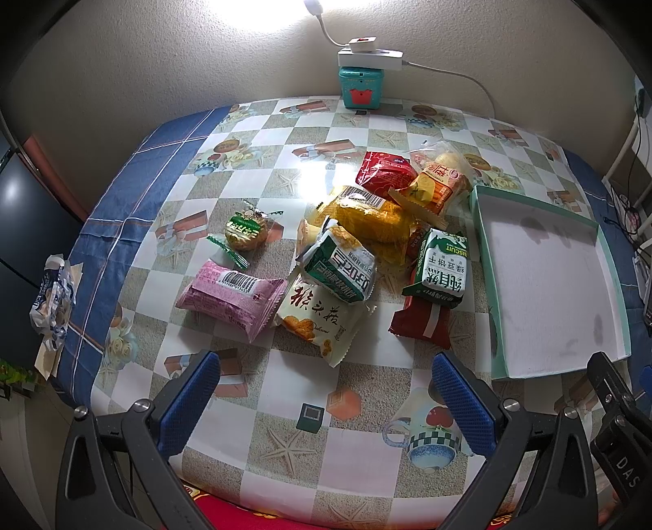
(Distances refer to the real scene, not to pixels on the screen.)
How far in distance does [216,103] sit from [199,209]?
0.389m

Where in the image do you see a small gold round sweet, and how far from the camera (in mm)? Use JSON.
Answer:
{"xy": [245, 232], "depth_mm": 265}

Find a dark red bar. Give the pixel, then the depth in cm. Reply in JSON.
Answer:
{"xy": [424, 322], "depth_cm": 20.5}

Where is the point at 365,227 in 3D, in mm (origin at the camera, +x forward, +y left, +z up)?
(249, -42, 54)

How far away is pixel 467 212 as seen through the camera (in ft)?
0.914

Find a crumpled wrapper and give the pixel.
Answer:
(53, 302)

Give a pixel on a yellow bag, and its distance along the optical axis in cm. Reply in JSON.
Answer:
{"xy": [367, 216], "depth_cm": 24.0}

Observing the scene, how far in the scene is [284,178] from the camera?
32.8 cm

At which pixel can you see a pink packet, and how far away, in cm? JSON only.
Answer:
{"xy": [234, 298], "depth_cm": 21.4}

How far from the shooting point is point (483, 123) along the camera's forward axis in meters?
0.369

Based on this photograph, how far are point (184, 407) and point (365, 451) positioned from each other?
16.9 centimetres

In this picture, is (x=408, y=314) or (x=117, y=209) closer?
(x=408, y=314)

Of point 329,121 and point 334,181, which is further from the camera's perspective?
point 329,121

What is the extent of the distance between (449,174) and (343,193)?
120 millimetres

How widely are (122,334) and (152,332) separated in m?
0.059

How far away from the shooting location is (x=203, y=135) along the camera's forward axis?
423 mm

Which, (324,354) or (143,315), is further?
(143,315)

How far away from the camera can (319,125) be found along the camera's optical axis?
0.386m

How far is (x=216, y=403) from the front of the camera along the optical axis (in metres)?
0.205

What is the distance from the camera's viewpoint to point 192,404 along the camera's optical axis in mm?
78

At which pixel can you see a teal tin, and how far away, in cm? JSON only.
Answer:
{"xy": [361, 88], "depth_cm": 35.9}

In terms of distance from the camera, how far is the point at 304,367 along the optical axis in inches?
8.62

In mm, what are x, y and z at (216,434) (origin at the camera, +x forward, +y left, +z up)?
(190, 104, -147)
